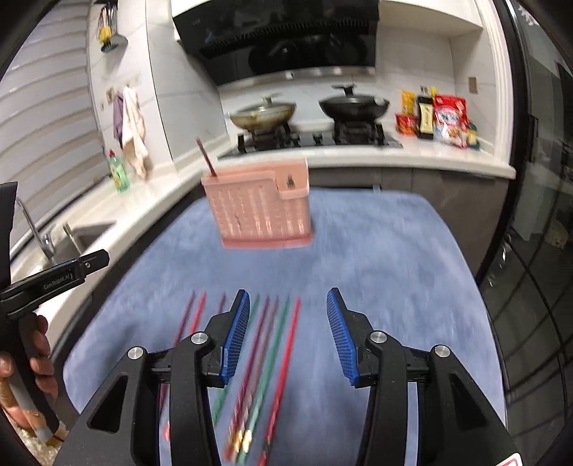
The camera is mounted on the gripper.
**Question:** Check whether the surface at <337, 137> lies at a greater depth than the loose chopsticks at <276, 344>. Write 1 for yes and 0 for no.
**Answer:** 1

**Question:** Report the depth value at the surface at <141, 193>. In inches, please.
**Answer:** 28.3 inches

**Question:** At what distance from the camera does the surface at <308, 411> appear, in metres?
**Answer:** 0.186 metres

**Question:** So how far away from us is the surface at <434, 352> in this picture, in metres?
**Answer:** 0.061 metres

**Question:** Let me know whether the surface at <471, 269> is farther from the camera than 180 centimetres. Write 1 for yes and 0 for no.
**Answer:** 0

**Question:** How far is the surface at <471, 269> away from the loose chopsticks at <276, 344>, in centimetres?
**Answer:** 115.7 centimetres

